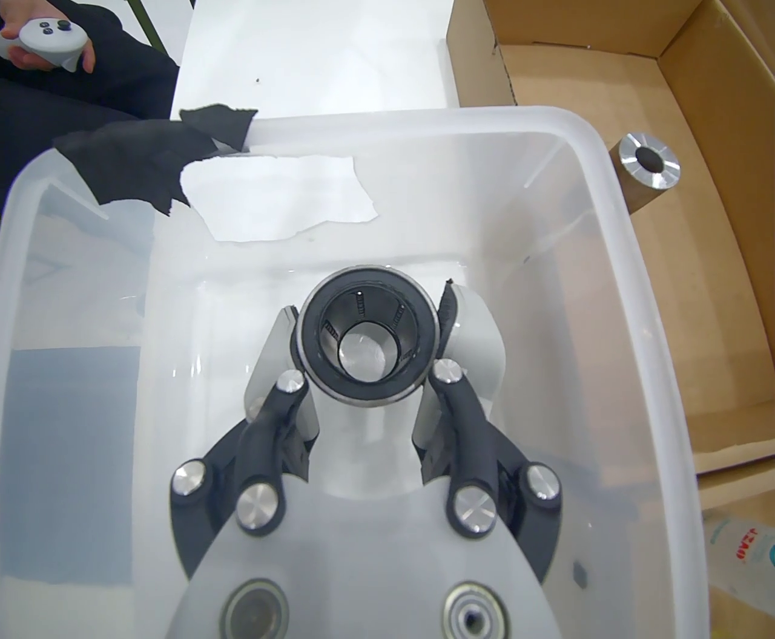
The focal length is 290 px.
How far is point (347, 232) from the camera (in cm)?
14.9
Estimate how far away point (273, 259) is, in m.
0.174
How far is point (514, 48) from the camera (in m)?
0.230
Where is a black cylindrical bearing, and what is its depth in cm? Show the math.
Location: (369, 290)
Opposite edges: (335, 398), (400, 271)
Span in pixels = sqrt((400 - 335)^2 + (398 - 271)^2) = 143 px
Actual span: about 5.1 cm
Distance from the camera = focal length * actual span / span in pixels = 290 * 5.1 / 143 = 10.3 cm
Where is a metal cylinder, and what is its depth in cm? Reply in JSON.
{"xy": [646, 166], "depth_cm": 14.6}
